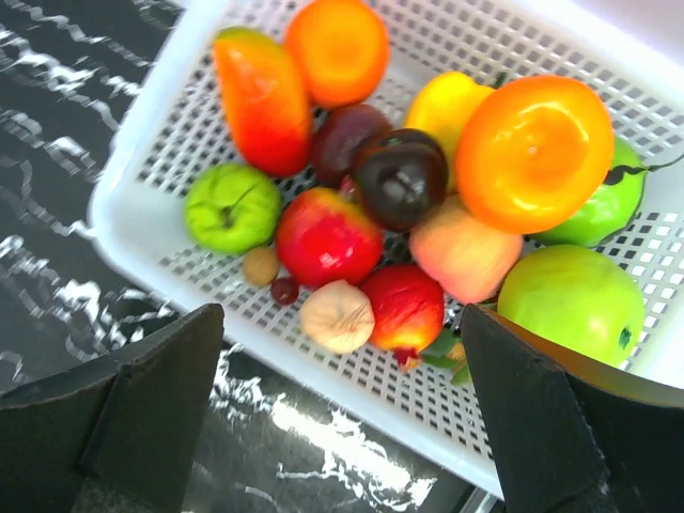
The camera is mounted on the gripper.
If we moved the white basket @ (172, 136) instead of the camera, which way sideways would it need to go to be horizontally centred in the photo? right
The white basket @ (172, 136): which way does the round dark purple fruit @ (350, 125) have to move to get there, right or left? left
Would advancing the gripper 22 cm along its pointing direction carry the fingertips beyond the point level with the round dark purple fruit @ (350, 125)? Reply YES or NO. YES
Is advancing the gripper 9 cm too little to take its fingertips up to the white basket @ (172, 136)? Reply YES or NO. YES
